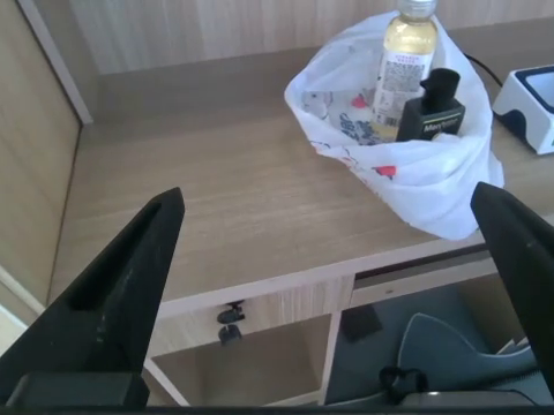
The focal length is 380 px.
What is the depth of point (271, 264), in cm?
39.4
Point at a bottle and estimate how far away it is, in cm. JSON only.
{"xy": [433, 117], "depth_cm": 39.9}
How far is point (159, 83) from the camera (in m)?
0.596
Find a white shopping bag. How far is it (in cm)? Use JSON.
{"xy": [423, 174], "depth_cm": 36.4}
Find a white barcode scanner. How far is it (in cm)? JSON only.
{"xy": [551, 111], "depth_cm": 47.5}
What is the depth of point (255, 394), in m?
0.841
